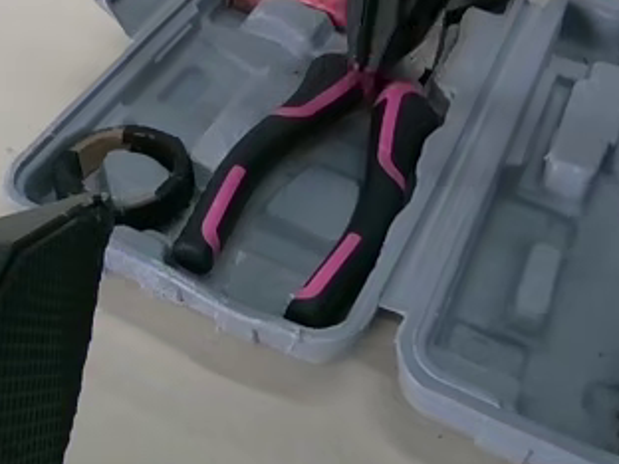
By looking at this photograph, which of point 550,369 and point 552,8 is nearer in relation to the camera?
point 550,369

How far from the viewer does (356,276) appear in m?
0.225

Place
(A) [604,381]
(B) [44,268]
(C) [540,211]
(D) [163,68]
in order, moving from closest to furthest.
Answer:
1. (B) [44,268]
2. (A) [604,381]
3. (C) [540,211]
4. (D) [163,68]

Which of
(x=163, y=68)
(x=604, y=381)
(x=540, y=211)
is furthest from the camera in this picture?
(x=163, y=68)

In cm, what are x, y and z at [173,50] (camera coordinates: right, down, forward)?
(-5.2, -6.9, 29.2)

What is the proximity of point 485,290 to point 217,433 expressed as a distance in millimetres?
86

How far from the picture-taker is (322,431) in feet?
0.707

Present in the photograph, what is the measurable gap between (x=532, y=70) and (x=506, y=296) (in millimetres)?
95

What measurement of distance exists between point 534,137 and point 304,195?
3.26 inches

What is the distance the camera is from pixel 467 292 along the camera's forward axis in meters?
0.231

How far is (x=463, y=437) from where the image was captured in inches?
8.48

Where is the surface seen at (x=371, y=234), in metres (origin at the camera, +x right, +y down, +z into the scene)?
(0.018, 0.001, 0.233)

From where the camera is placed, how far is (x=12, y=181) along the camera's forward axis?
0.240m

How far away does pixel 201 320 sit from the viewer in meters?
0.236

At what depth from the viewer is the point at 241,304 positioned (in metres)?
0.217

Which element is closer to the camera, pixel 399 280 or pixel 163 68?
pixel 399 280

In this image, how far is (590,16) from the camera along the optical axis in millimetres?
308

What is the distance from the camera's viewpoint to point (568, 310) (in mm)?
232

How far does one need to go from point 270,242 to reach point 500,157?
7.9 cm

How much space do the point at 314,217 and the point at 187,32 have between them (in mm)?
98

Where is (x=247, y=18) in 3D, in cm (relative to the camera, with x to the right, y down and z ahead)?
(-2.6, -8.7, 31.4)

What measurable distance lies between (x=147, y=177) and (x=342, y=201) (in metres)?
0.064
